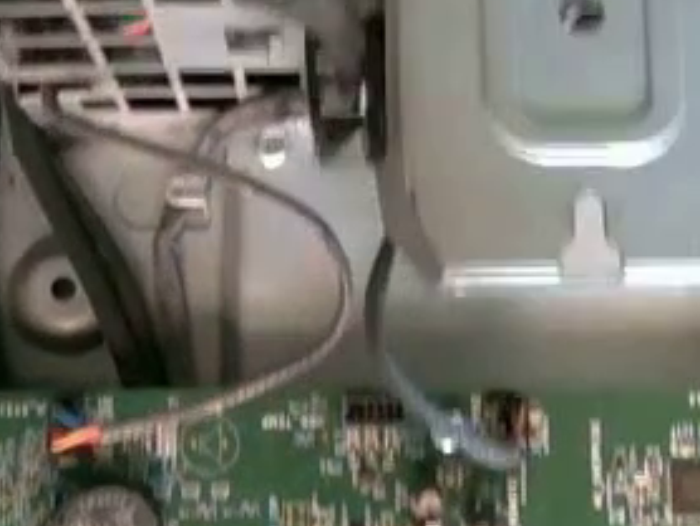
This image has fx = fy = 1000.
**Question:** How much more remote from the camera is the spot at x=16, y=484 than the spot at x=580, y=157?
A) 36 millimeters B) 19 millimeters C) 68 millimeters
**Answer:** C)

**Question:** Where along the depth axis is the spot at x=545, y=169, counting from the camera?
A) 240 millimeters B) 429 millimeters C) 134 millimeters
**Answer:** C)

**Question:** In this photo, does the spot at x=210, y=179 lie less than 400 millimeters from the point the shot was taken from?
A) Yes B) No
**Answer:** A)

